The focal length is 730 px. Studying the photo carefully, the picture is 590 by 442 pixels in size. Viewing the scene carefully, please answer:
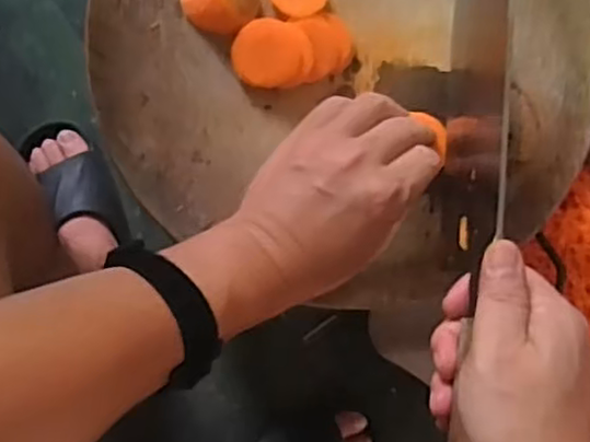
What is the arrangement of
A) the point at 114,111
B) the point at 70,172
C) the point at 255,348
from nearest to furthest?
the point at 114,111
the point at 70,172
the point at 255,348

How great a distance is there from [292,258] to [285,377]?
50.8cm

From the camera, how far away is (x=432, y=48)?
499 mm

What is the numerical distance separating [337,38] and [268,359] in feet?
1.667

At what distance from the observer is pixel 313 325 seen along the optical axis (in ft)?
2.932

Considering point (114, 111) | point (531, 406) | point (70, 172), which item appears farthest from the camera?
point (70, 172)

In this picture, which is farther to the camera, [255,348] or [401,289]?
[255,348]

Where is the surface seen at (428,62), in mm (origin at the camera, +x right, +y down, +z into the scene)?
(88, -106, 499)

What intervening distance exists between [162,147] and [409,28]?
185mm

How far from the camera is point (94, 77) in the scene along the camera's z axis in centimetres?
45.7

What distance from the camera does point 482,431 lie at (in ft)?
1.128

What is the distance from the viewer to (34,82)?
0.857m

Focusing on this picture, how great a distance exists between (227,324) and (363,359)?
539 mm

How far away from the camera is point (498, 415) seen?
339mm

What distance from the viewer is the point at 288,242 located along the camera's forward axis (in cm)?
41.0

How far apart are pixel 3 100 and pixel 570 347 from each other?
71.4cm

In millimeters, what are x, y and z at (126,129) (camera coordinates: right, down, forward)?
(-108, -59, 460)

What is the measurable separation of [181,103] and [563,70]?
0.263 metres

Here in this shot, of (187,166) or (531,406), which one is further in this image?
(187,166)

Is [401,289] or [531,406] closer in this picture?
[531,406]

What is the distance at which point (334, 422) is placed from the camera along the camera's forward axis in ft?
2.759

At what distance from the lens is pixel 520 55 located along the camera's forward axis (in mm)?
514

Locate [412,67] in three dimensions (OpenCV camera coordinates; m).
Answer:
(0.077, -0.103, 0.498)
